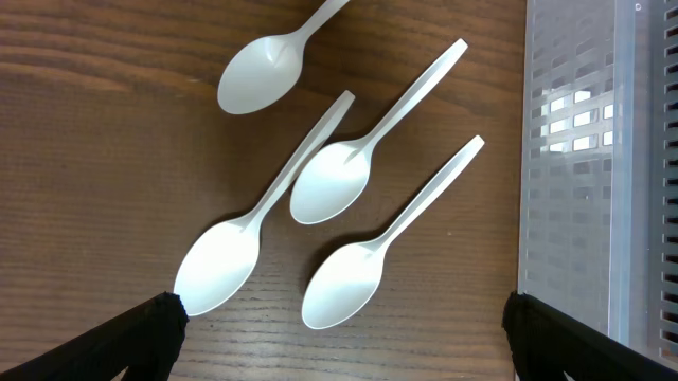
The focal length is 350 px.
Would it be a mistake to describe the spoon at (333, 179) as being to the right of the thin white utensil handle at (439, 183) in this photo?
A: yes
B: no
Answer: A
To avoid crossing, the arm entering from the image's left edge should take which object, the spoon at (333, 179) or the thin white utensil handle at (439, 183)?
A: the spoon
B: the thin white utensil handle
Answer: A
